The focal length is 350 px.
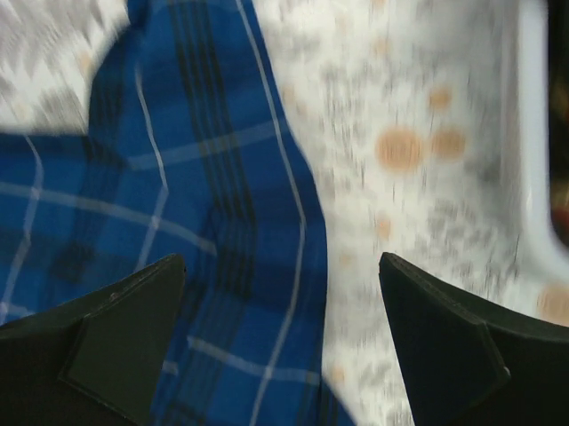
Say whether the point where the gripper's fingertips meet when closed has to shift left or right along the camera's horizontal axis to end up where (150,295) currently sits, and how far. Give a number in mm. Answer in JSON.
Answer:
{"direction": "left", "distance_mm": 41}

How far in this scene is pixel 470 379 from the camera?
0.08 metres

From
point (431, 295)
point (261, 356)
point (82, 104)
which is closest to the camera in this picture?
point (431, 295)

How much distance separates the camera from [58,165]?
317mm

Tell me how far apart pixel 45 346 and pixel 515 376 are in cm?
8.5

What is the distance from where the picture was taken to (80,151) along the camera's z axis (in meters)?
0.32

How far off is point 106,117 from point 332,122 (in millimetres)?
203

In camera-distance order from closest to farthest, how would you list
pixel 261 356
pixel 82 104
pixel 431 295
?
pixel 431 295 → pixel 261 356 → pixel 82 104

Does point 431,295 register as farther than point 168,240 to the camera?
No

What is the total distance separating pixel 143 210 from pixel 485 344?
0.28 m

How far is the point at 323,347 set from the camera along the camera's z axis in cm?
29.7

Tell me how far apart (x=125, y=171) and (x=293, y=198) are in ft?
0.49

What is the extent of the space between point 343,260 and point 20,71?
35.2 centimetres

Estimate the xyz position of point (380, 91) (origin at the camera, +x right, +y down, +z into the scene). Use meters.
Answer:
(0.082, -0.108, 0.299)

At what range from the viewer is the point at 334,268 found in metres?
0.30

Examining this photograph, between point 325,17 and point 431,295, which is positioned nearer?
point 431,295

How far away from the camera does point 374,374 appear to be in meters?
0.29

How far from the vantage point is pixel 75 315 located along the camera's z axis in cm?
8.1

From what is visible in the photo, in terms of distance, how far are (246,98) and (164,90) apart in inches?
2.84

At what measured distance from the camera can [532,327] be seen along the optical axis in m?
0.07

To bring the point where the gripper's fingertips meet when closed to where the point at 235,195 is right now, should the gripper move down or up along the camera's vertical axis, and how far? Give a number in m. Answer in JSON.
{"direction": "up", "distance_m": 0.037}

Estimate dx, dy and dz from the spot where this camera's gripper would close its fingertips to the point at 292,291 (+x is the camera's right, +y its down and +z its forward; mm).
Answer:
(8, 40, 126)

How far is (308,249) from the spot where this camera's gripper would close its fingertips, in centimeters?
13.0

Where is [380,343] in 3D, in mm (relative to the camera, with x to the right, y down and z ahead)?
(80, 106, 293)

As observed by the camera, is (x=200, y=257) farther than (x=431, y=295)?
Yes

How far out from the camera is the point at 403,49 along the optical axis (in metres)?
0.30

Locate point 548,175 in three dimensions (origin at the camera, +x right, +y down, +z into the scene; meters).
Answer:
(0.148, -0.023, 0.193)
